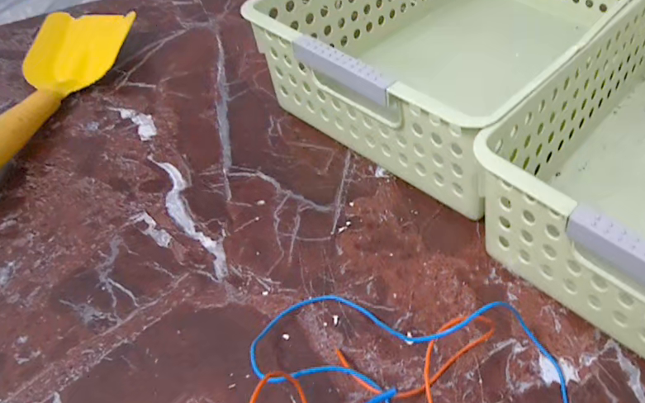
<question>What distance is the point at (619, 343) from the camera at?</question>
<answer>10.8 inches</answer>
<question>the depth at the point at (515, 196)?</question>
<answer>10.8 inches</answer>
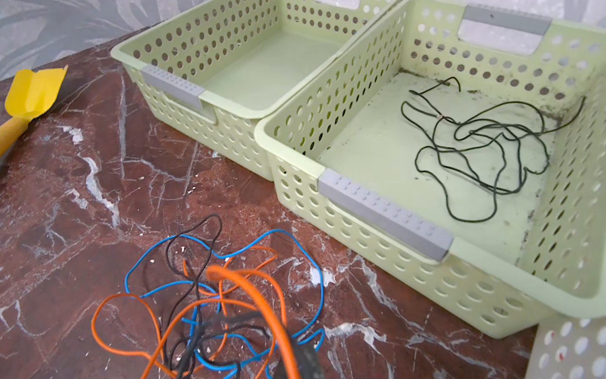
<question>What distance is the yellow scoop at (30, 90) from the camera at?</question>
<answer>15.2 inches</answer>
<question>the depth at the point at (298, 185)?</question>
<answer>8.7 inches</answer>
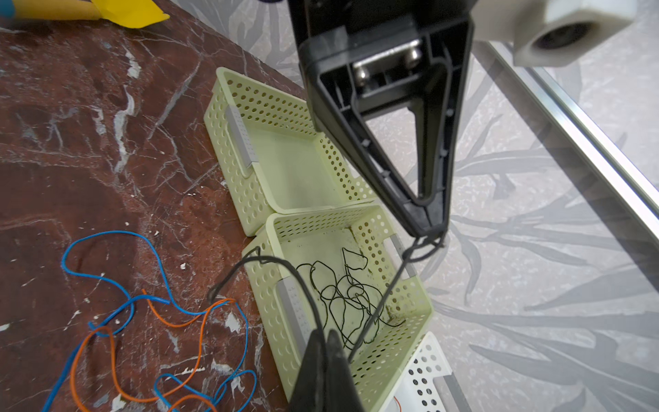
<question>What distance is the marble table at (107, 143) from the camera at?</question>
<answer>9.8 inches</answer>
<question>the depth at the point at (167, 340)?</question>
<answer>8.3 inches</answer>
